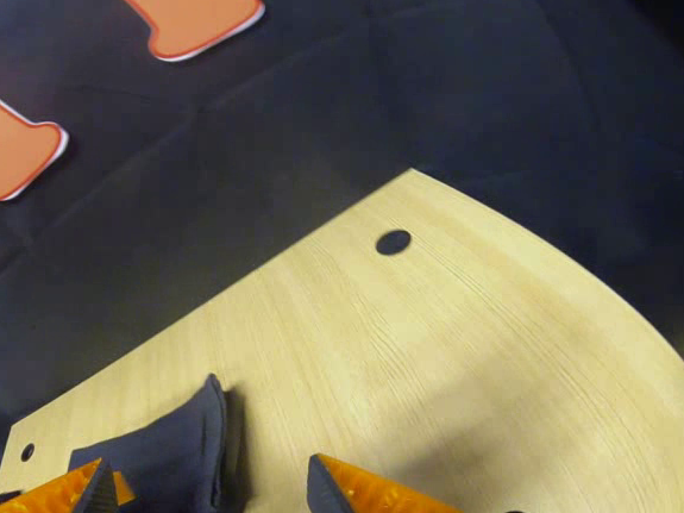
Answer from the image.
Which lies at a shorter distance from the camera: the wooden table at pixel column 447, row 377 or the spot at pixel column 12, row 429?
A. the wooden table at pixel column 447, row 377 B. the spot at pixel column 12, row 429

A

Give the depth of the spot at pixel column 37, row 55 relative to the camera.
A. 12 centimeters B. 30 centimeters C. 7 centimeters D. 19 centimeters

B

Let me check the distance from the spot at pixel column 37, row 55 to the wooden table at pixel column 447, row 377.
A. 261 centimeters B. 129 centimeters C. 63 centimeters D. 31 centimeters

C

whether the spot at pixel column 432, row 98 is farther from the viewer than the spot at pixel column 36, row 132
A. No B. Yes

B

